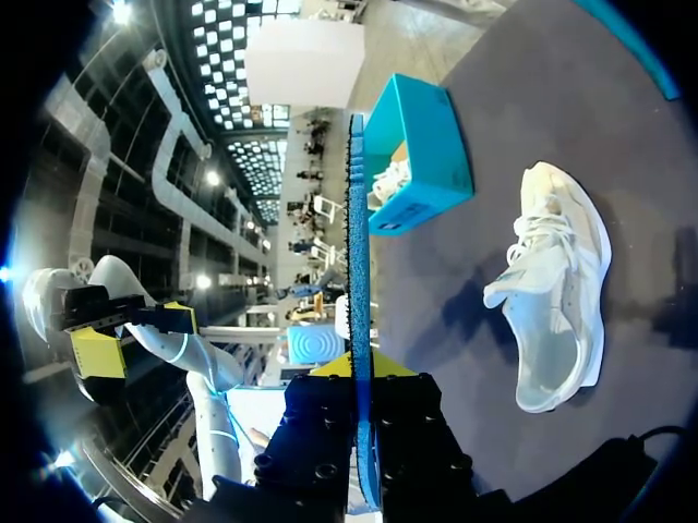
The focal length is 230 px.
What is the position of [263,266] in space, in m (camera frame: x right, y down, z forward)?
(-3.486, -0.046, 7.392)

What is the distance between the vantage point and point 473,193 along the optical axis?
384mm

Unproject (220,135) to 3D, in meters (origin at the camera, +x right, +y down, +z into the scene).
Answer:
(-4.901, -4.515, 5.739)

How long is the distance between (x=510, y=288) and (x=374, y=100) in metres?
4.136

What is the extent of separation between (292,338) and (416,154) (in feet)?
10.479

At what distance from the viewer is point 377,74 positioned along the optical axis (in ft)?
9.622

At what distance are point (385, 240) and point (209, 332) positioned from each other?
7268 millimetres

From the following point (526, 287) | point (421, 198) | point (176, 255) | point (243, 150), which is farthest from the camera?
point (243, 150)

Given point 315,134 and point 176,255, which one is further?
point 315,134

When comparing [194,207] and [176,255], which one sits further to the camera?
[194,207]

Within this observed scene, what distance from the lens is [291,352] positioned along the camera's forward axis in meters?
3.046

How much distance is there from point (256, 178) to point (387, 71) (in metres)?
5.949

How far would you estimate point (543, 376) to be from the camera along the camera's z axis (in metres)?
0.166

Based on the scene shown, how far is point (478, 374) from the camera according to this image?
36.4cm

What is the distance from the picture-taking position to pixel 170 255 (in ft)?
15.104

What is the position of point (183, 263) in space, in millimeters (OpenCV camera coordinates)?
(-5281, -134, 5192)

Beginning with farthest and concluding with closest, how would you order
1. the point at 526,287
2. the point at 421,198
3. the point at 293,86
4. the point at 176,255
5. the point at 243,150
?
the point at 243,150
the point at 176,255
the point at 293,86
the point at 421,198
the point at 526,287

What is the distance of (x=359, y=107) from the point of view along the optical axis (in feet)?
12.991

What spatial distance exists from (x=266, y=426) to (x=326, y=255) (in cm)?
365.8

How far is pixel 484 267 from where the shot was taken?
0.367 m

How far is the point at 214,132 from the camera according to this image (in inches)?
215.13

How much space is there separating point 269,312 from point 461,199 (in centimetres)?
731.3
